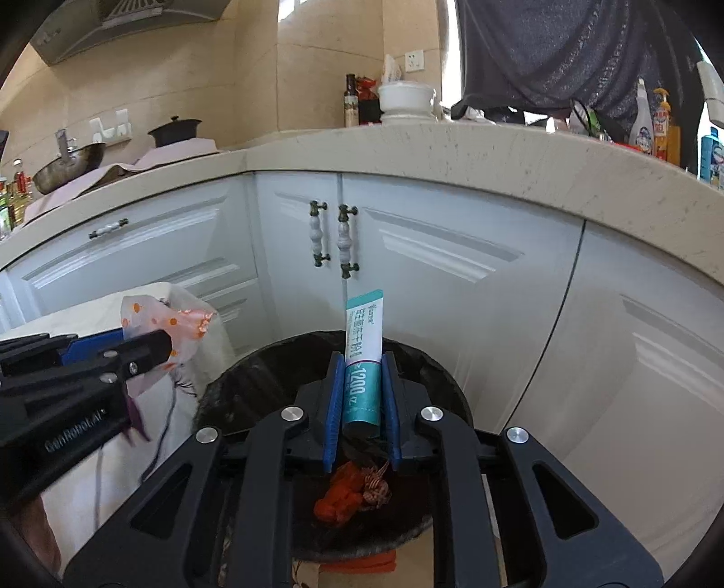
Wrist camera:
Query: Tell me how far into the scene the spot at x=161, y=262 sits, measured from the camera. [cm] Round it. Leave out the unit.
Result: 59
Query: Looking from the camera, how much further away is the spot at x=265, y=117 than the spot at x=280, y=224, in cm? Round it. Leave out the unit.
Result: 12
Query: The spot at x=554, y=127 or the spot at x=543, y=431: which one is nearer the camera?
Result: spot at x=543, y=431
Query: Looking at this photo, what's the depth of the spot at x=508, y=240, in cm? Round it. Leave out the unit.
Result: 24
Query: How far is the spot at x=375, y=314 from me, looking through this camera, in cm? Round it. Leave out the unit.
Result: 15
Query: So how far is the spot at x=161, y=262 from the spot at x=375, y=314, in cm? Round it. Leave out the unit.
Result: 69
